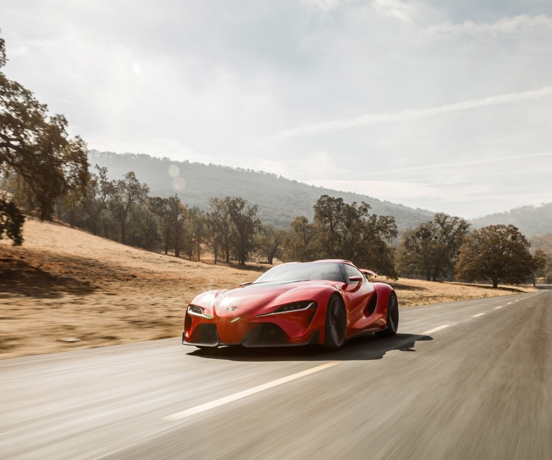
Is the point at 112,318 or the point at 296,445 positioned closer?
the point at 296,445

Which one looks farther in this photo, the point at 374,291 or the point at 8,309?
the point at 8,309

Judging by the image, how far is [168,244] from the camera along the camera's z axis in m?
72.6

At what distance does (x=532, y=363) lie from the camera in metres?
5.38

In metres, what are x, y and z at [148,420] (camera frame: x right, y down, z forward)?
(-0.82, 1.22, 3.04)

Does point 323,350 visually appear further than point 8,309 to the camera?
No

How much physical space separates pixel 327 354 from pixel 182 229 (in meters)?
69.1

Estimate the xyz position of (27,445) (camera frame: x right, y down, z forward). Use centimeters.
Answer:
(-135, 117, 258)

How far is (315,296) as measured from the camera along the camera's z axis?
18.4 ft

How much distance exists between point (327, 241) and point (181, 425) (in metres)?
51.6

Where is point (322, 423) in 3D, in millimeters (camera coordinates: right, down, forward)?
(293, 1211, 2967)

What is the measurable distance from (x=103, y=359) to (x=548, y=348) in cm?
590

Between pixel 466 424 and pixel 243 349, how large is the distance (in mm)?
3430

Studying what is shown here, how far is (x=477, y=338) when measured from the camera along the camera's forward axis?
746cm

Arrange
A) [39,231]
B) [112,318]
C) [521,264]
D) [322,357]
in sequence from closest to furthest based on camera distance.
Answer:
[322,357]
[112,318]
[39,231]
[521,264]

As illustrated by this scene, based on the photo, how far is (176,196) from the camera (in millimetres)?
75062

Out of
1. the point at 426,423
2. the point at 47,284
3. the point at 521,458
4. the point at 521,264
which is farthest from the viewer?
the point at 521,264

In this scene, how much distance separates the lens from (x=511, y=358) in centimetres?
564

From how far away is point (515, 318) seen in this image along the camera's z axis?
11.8 metres

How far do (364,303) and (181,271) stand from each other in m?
33.4

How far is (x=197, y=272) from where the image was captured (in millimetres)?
40156

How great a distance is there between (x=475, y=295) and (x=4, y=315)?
130ft

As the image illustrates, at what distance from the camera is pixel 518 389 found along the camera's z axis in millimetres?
4047
